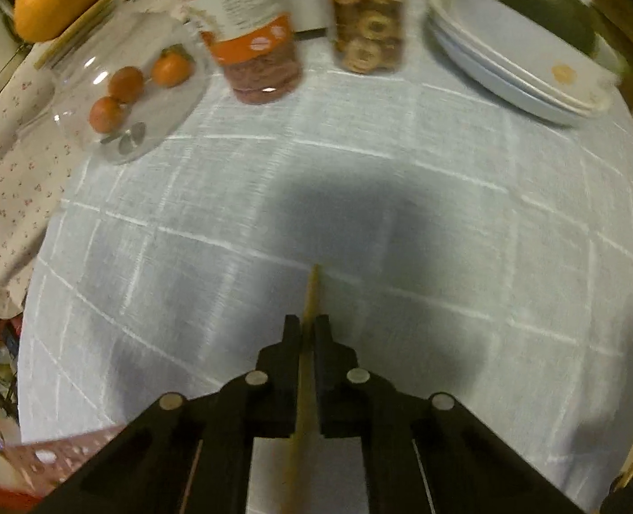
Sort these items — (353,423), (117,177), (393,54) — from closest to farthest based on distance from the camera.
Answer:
1. (353,423)
2. (393,54)
3. (117,177)

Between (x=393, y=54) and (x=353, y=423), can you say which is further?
(x=393, y=54)

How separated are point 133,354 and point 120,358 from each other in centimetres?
1.4

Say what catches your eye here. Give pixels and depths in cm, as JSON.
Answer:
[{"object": "thin wooden chopstick", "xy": [312, 290], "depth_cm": 13.1}, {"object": "grey checked tablecloth", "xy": [453, 242], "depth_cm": 12.7}]

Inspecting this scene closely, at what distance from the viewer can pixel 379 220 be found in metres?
0.135

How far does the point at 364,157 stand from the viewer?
0.478ft

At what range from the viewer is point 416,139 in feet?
0.473

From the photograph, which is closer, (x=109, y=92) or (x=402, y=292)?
(x=402, y=292)

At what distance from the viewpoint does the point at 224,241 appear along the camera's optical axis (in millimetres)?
145

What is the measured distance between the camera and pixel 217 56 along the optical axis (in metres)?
0.130

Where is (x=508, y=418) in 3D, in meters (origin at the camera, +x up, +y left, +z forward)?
(-0.083, -0.100, 0.098)

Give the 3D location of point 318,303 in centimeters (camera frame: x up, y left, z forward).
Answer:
(-2.2, -0.1, 12.9)

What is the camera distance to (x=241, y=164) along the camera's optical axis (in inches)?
6.21

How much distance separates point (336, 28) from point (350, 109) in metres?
0.062

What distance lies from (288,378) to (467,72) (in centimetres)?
21.6

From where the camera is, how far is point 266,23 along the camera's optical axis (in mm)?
112

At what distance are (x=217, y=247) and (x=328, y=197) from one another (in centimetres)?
6.7

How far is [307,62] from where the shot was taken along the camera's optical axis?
0.177 m
